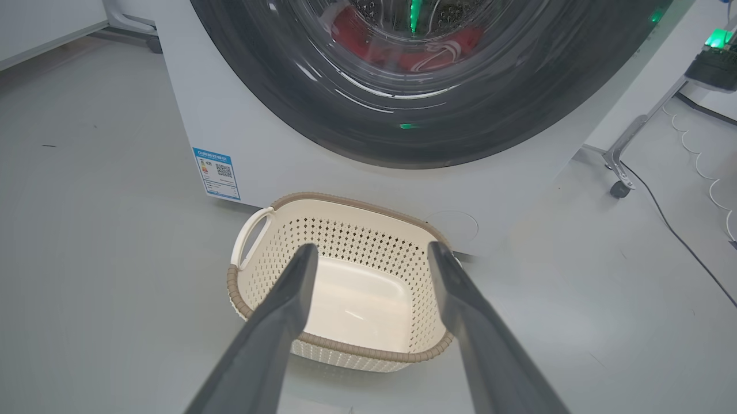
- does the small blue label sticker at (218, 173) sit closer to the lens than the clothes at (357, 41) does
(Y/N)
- N.
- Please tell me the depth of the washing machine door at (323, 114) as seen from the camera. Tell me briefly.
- Estimated at 359 millimetres.
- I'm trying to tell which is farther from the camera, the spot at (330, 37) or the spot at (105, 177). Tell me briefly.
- That's the spot at (105, 177).
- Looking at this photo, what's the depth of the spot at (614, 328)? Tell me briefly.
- Depth: 579 millimetres.
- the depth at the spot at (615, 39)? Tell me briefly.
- That's 257 millimetres.
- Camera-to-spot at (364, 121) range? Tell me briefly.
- Its depth is about 358 millimetres.
